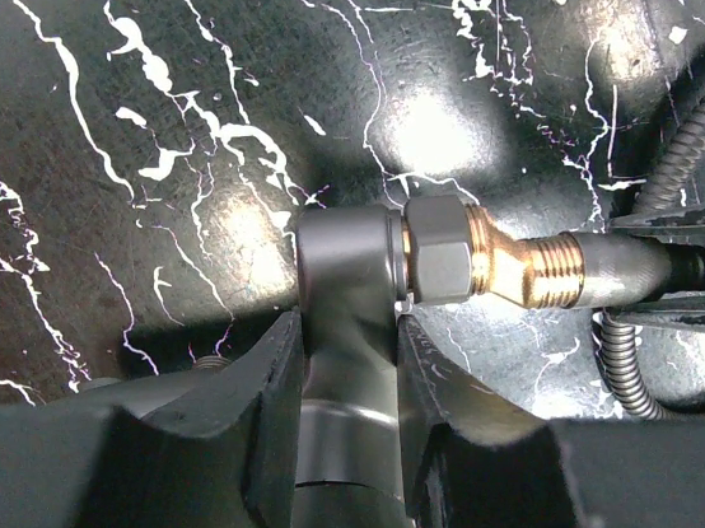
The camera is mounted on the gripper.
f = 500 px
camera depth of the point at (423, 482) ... 7 centimeters
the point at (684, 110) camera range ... 20 centimeters
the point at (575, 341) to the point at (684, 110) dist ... 11 centimeters
